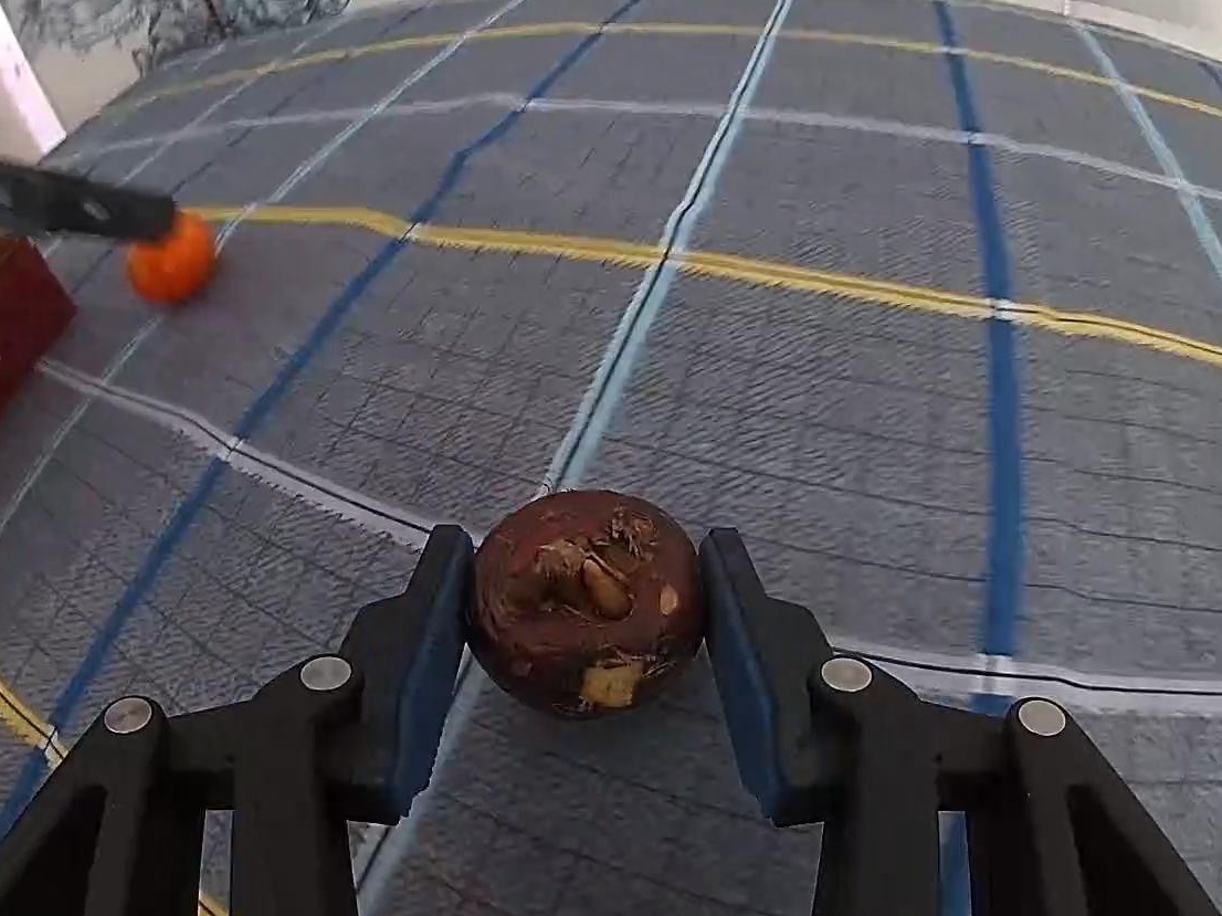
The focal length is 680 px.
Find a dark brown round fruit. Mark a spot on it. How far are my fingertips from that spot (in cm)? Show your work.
Where the fingertips would meet: pixel (586, 554), depth ~ 12.9 cm
Dark brown round fruit: pixel (588, 608), depth ~ 10.0 cm
Ahead = object depth - fingertip depth = 10.0 - 12.9 = -2.9 cm
Right of the fingertips ~ 0.0 cm
Down from the fingertips ~ 0.0 cm
Straight-line distance = sqrt(ahead**2 + right**2 + down**2) = sqrt((-2.9)**2 + 0.0**2 + 0.0**2) = 2.9 cm
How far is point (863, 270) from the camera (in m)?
0.196
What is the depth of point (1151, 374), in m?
0.146
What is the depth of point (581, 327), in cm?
20.0
